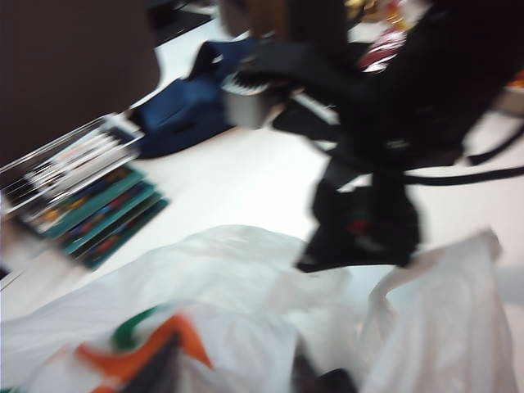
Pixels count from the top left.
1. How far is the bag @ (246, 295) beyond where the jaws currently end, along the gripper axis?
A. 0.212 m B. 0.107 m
A
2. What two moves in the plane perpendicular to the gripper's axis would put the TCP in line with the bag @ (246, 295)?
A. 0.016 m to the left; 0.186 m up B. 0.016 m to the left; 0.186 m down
B
